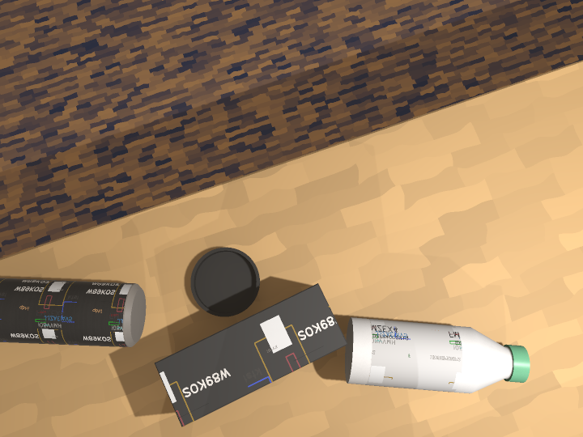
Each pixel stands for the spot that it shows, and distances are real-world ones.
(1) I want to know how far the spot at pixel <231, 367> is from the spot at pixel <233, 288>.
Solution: 0.087 m
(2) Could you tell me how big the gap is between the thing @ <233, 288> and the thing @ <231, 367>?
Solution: 0.007 m
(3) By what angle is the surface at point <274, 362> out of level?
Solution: 0 deg
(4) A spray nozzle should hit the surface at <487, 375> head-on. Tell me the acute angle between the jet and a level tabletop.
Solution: 55 deg
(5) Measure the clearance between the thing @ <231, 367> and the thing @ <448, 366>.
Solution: 0.005 m
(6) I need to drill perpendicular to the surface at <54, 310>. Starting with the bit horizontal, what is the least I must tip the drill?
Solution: 86 deg
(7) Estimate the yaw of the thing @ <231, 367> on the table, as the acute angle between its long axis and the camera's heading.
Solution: 62 deg
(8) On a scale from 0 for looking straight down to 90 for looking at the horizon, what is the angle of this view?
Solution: 9 deg
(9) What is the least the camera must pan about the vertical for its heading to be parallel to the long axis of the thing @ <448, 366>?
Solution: 88 deg
